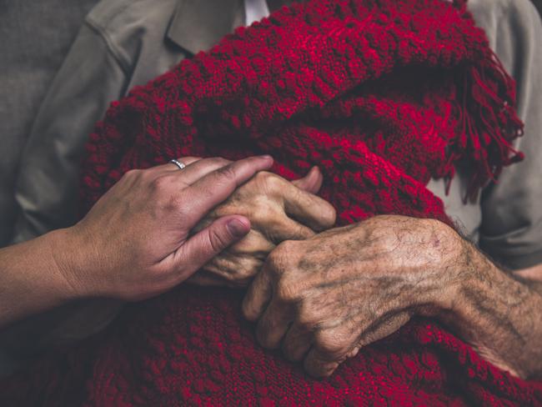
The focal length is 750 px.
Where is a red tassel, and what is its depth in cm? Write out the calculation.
Pixel: (488, 123)
Endpoints: (474, 199), (491, 51)
Size in pixels = sqrt((491 - 474)**2 + (199 - 51)**2) = 149 px
Real size ~ 14.0 cm
Distance = focal length * real size / size in pixels = 750 * 14.0 / 149 = 70.5 cm
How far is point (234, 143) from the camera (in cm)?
68.2
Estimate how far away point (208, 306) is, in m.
0.639
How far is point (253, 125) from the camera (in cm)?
64.7
